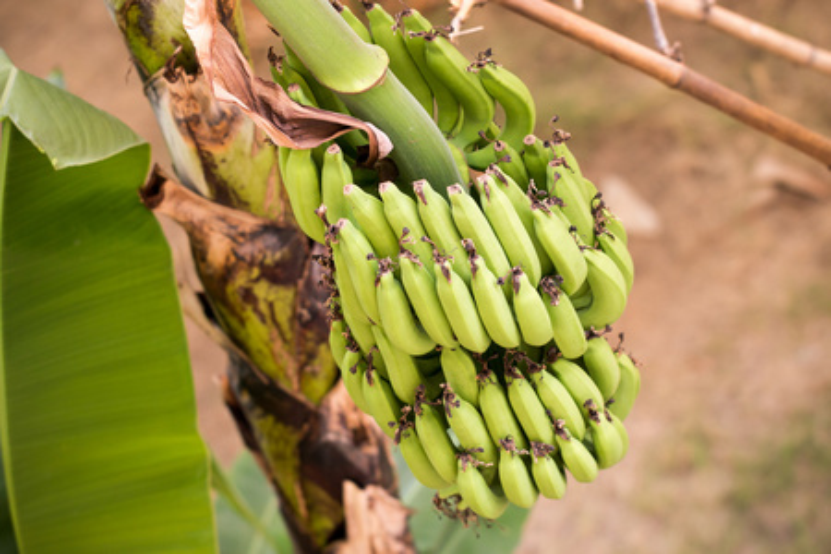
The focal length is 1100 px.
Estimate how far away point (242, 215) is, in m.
1.218
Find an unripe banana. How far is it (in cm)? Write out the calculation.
Location: (433, 82)
Edge pixels: (407, 10), (451, 130)
Apparent size = √((451 - 407)² + (130 - 10)²) = 128 px
Physical size ≈ 12.5 cm
Depth = focal length × physical size / apparent size = 1100 × 12.5 / 128 = 107.4 cm
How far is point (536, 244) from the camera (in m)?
0.997
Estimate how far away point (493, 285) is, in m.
0.948
